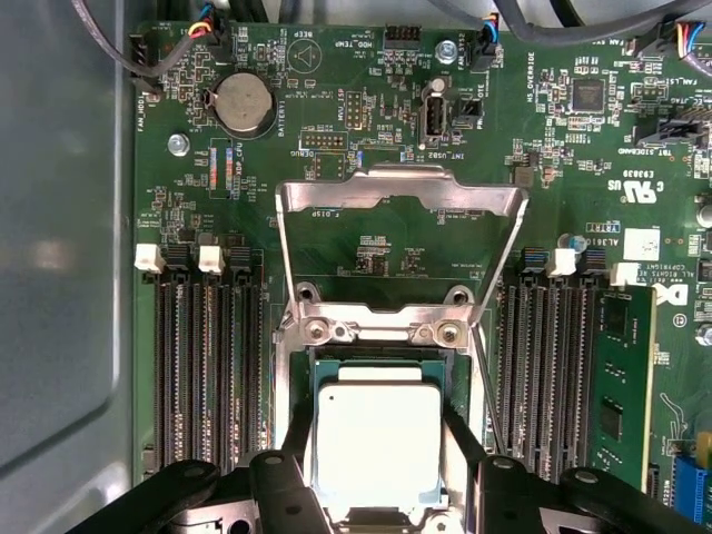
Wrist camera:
Which lies at the greater depth: the point at (599, 130) or the point at (83, 403)? -> The point at (599, 130).
Tell me how far into the scene the point at (295, 154) sits, measured from the camera. [mm] Roughly is fine. -> 159 mm.
The small square silver-topped cpu at (379, 434) — depth in mm? Roughly is fine. -> 154 mm.
Camera-to-green motherboard at (534, 121) range in mm? Roughly is fine. -> 159 mm.
What's the distance to the point at (377, 447) from the camera position in mm? Roughly is fine. -> 154 mm.
Roughly how far is the point at (652, 180) from the green motherboard at (534, 121) in the actual scene in mm? Roughly is fine. -> 49 mm.
Say the depth of the point at (652, 180). [mm] Roughly is fine. -> 160 mm.
How far is it from the point at (691, 169) over to the small square silver-topped cpu at (379, 434) in mm? Roughly is fine. -> 149 mm.
